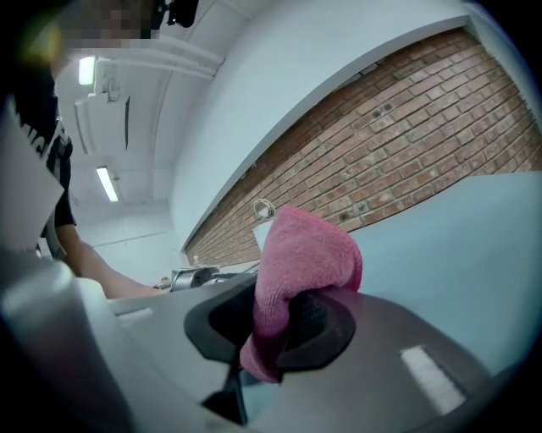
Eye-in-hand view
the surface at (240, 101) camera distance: 74.8 centimetres.
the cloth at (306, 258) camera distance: 8.1 centimetres.
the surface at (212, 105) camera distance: 101.5 centimetres.
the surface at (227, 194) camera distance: 121.4 centimetres.
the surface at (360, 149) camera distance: 48.4 centimetres.
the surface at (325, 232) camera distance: 9.1 centimetres.
